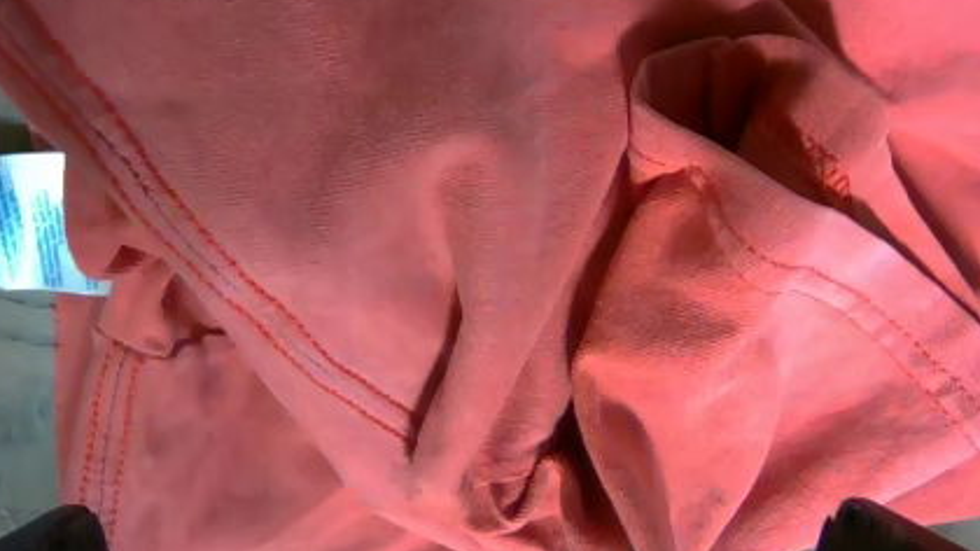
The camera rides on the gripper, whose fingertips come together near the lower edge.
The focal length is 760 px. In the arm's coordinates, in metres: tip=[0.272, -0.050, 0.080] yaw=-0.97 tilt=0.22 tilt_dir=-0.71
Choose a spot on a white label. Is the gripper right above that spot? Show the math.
White label: at (29, 222)
Where the gripper would land: (387, 296)
Error right in the image ≈ -0.070 m
Error up in the image ≈ 0.018 m
Image right, in the arm's axes = (cos(yaw), sin(yaw)) = (cos(-0.97), sin(-0.97)) = (0.565, -0.825)
Image up, in the arm's axes = (-sin(yaw), cos(yaw)) = (0.825, 0.565)
Move = error right × image right + error up × image up = -0.070 × (0.565, -0.825) + 0.018 × (0.825, 0.565) = (-0.025, 0.068) m
New position = tip + move = (0.272, -0.050) + (-0.025, 0.068) = (0.247, 0.018) m
Distance to move = √((-0.025)² + 0.068²) = 0.072 m
Lined up (within 0.02 m)? 0.072 ≥ 0.02, so no
